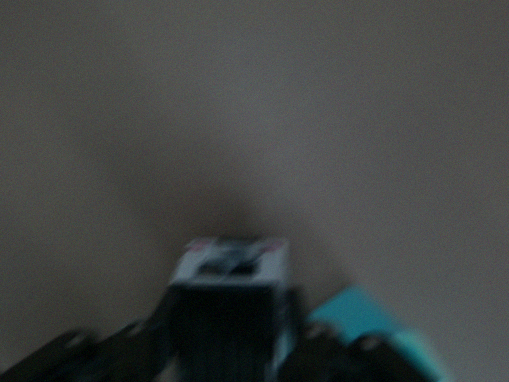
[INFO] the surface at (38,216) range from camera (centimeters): 28.4
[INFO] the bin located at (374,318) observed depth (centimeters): 24.6
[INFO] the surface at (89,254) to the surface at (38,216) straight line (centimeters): 5.7
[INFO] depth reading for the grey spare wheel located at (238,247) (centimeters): 14.2
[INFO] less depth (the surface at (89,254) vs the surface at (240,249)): surface at (240,249)
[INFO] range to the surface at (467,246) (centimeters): 30.4
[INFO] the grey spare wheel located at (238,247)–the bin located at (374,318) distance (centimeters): 16.5
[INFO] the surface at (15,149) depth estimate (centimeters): 27.4
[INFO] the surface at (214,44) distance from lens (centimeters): 26.8
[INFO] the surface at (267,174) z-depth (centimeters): 28.6
